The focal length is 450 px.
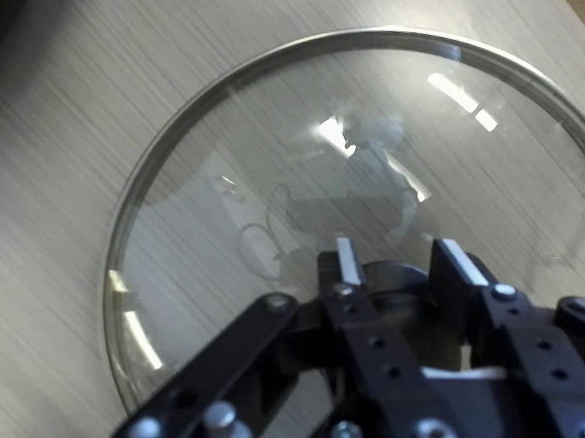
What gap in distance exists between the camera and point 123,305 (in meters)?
0.214

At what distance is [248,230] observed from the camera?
206 millimetres

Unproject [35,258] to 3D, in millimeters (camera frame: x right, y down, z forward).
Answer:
(-119, 19, 213)

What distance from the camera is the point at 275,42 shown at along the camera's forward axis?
0.641ft

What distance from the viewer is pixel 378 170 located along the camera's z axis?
200mm

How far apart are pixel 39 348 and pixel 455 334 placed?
19.0cm

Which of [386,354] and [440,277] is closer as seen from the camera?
[386,354]

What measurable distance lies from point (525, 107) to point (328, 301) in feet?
0.449

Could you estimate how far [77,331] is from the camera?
21.6cm

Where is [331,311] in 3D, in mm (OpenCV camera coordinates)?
(11, 25, 119)

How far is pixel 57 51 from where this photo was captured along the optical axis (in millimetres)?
200

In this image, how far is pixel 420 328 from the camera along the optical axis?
0.156 m

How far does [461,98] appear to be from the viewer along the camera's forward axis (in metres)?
0.194

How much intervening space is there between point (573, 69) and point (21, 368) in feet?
0.949

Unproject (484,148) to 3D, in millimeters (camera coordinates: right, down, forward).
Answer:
(86, -32, 197)

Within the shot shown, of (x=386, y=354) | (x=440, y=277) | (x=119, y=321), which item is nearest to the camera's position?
(x=386, y=354)

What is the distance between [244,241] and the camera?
0.679 ft

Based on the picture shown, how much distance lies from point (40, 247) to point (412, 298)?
0.553ft

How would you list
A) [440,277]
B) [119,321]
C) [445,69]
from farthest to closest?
[119,321] > [445,69] > [440,277]

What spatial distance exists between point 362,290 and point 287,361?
30mm

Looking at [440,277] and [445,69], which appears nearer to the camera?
[440,277]

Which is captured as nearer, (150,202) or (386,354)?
(386,354)

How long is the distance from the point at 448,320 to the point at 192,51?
152 millimetres
